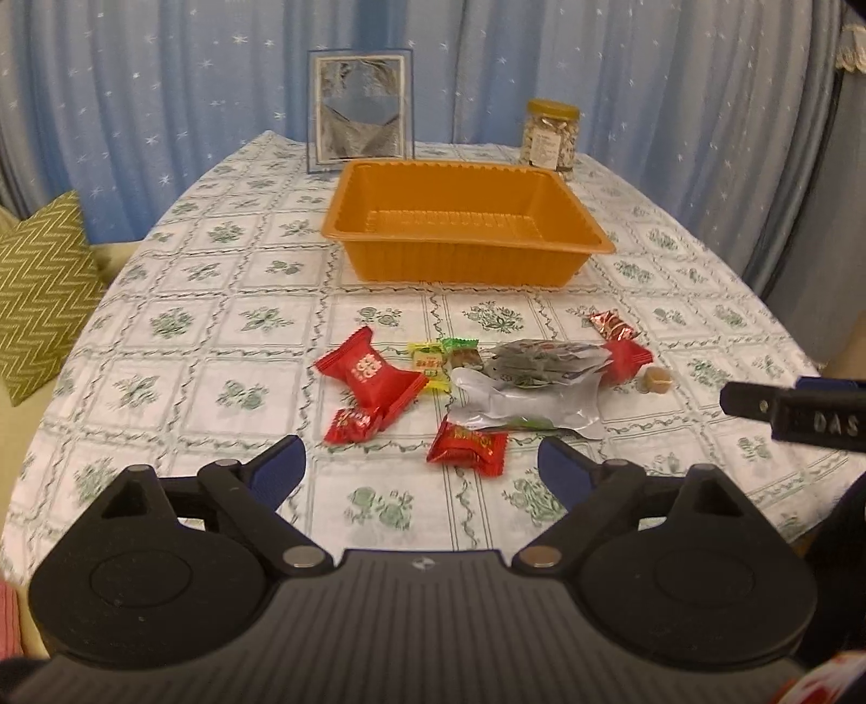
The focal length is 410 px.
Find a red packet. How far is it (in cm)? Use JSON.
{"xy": [458, 445], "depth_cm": 23.6}
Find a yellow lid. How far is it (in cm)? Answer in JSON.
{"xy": [539, 106], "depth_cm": 58.8}
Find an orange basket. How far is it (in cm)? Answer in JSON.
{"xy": [407, 221], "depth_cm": 48.9}
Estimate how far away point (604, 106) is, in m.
0.846
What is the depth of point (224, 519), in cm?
7.1
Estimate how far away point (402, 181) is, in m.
0.487
